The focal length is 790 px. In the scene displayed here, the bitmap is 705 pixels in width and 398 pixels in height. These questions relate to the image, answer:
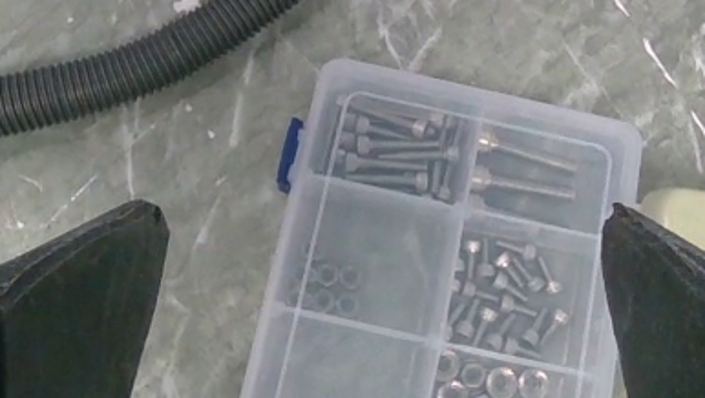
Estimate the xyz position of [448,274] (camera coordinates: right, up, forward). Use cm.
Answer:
(3.7, -2.8, 30.3)

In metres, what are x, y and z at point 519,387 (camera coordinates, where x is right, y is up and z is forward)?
(0.063, -0.069, 0.296)

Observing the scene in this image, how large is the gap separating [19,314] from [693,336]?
3.31 inches

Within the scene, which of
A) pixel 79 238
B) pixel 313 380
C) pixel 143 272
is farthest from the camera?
pixel 313 380

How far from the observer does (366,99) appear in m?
0.312

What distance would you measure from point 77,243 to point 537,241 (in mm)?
216

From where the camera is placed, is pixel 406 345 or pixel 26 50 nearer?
pixel 406 345

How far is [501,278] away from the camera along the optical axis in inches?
11.90

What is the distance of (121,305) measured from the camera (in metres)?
0.134

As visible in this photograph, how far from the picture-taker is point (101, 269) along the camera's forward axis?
125mm

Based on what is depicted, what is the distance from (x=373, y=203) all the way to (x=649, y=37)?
0.167 metres

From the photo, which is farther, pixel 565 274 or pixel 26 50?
pixel 26 50

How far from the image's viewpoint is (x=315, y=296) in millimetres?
302

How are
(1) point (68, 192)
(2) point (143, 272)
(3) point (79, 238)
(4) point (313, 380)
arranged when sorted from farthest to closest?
1. (1) point (68, 192)
2. (4) point (313, 380)
3. (2) point (143, 272)
4. (3) point (79, 238)

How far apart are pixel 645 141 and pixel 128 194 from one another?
0.763 ft

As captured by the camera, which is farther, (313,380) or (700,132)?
(700,132)

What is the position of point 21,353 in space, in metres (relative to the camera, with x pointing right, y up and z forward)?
(-0.040, -0.018, 0.101)

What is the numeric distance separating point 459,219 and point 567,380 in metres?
0.072

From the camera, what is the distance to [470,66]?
362mm

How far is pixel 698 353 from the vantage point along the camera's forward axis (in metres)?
0.098

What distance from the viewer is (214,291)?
339mm

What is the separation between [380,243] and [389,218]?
0.034ft

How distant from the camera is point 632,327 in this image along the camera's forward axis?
0.420 feet
